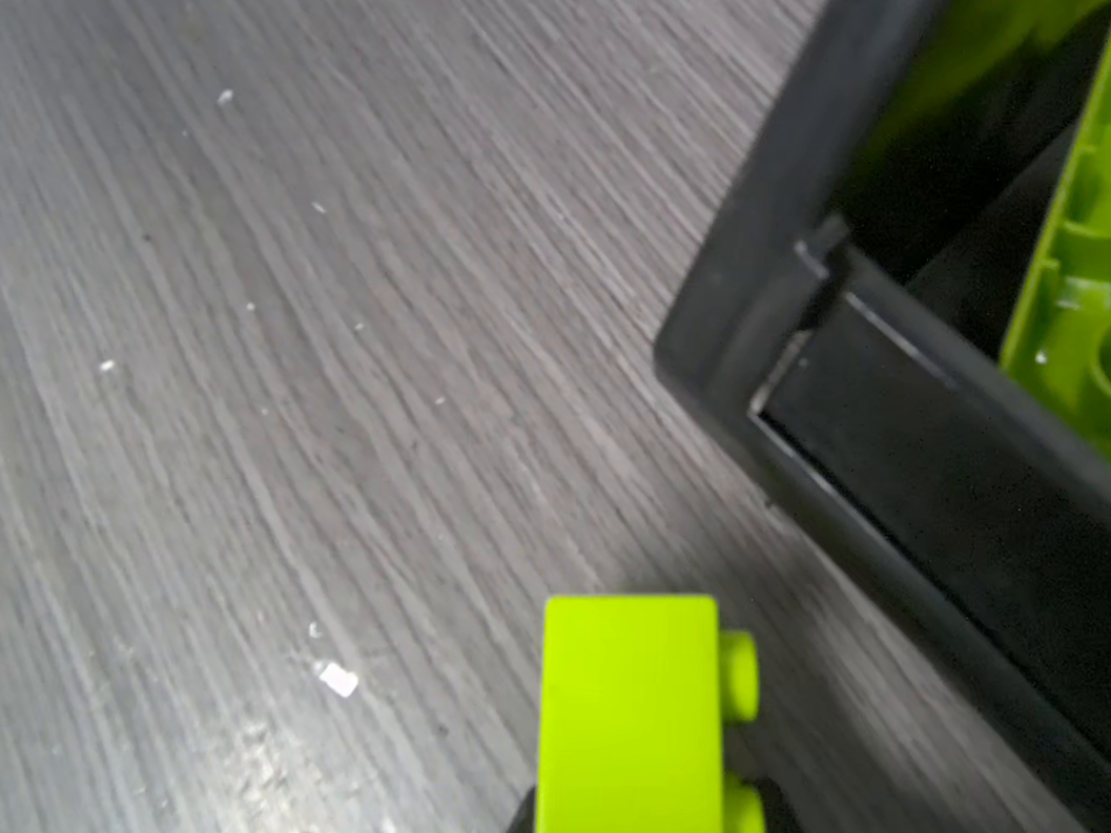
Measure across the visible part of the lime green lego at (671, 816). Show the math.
Actual span ≈ 2.4 cm
Edges: (533, 816), (764, 816)
Span in pixels = 764 - 533 = 231 px
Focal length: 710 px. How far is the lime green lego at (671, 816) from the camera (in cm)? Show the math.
Distance from the camera = focal length · actual span / span in pixels = 710 · 2.4 / 231 = 7.4 cm
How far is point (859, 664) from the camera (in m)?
0.10
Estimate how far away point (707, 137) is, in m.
0.14
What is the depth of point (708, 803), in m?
0.07
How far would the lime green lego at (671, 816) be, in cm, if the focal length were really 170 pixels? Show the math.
Distance from the camera = focal length · actual span / span in pixels = 170 · 2.4 / 231 = 1.8 cm
